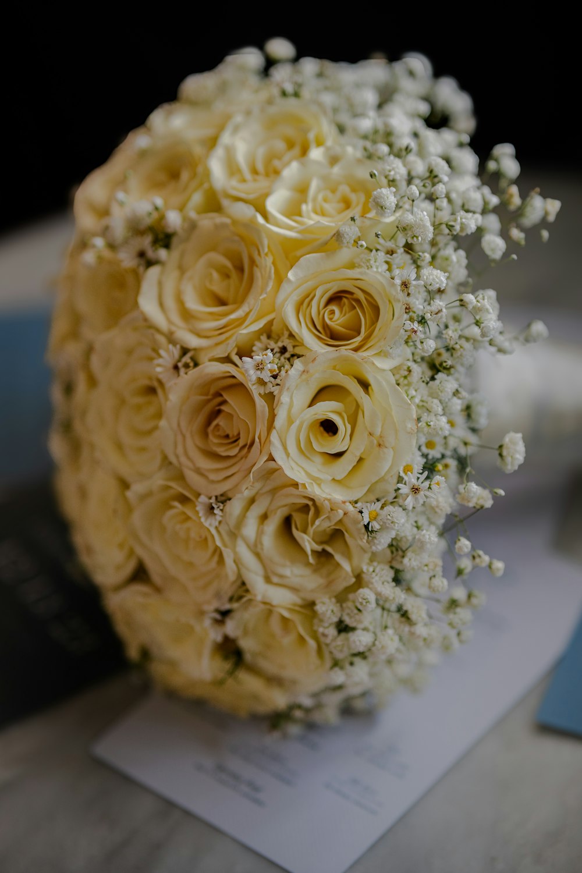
How far from the camera would you say the bridal bouquet at <284, 380> is? -> 38.0 cm.
need width of the bridal bouquet at <284, 380> -> 23.0 cm.
